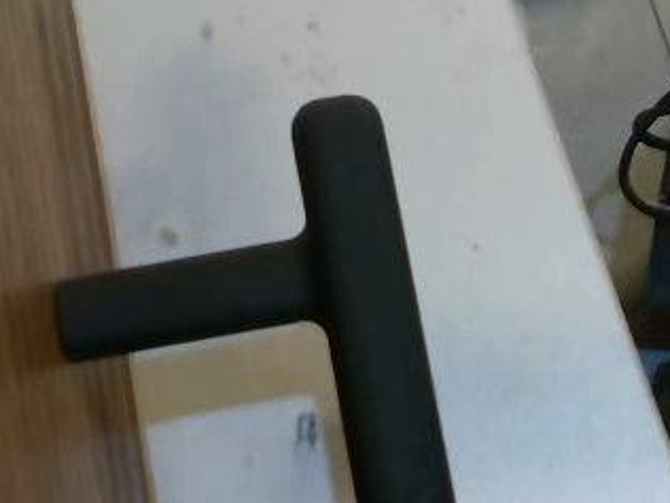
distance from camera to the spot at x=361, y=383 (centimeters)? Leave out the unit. 18.3
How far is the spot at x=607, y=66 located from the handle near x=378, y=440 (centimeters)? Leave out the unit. 70.6
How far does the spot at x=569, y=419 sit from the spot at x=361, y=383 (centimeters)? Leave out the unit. 8.5
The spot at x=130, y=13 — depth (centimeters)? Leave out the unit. 28.5
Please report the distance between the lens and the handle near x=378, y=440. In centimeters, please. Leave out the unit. 18.0
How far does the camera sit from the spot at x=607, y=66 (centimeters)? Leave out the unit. 84.8
